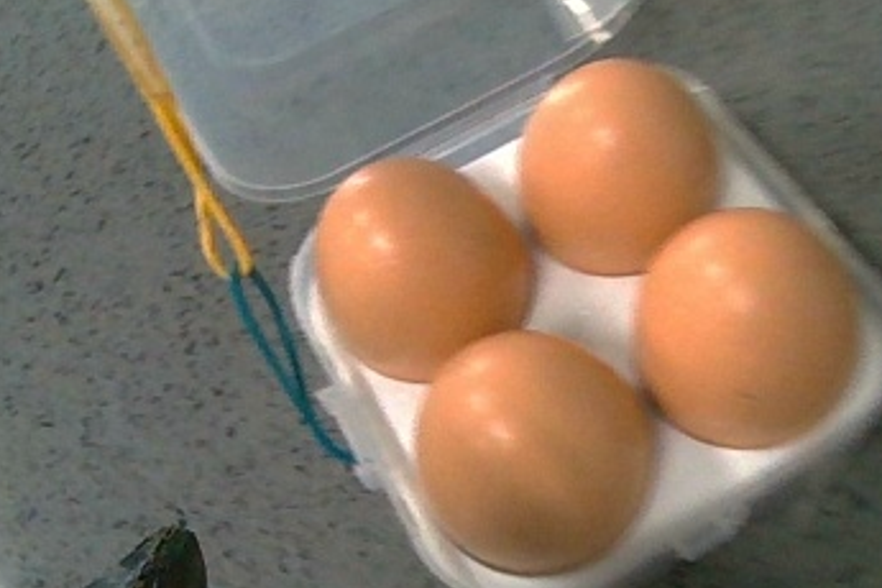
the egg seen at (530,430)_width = 0.041 m
